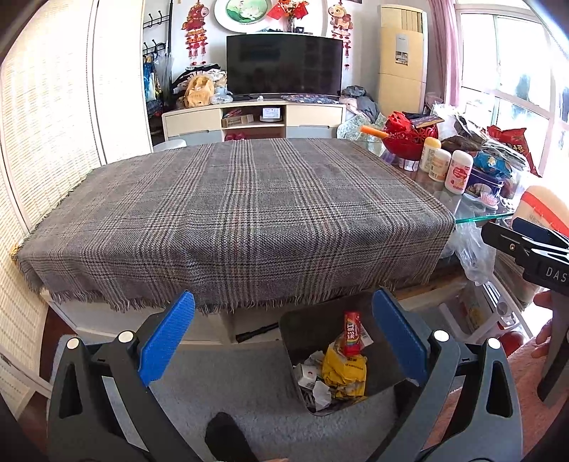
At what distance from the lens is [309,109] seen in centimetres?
151.4

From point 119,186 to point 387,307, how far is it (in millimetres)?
594

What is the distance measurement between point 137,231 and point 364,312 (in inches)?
17.26

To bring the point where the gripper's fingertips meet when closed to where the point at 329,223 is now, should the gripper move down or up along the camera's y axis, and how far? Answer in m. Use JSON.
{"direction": "up", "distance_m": 0.044}

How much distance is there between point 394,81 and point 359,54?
0.548 metres

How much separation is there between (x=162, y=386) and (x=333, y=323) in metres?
0.466

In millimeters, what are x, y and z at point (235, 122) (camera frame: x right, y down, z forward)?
(-397, -868, 1600)

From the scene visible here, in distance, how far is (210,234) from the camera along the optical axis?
28.2 centimetres

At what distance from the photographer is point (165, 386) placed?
39.2cm

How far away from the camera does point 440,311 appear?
56.7 centimetres

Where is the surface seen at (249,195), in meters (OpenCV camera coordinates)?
(-0.060, -0.058, 0.368)

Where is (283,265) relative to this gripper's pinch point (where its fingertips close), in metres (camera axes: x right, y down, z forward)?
(-0.001, 0.016, 0.174)

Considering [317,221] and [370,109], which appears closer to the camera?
[317,221]

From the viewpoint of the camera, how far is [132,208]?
0.340 meters

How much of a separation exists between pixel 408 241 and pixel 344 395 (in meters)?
0.315

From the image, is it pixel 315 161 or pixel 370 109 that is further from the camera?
pixel 370 109

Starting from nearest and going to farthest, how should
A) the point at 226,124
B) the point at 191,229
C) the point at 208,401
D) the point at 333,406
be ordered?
the point at 191,229 < the point at 333,406 < the point at 208,401 < the point at 226,124

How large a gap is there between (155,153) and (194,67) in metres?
1.504

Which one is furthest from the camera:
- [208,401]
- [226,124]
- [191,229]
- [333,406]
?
[226,124]

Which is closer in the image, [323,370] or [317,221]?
[317,221]

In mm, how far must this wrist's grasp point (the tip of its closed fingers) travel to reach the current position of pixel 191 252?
185

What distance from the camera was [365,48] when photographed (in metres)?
1.583

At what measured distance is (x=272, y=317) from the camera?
53.4 cm

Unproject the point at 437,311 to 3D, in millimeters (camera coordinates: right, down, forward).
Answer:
(514, 277, 568)

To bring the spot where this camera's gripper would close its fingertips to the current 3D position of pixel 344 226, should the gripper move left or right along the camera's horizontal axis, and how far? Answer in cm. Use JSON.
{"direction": "right", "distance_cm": 8.3}

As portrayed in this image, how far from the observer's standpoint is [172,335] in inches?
3.18

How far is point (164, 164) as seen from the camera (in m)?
0.528
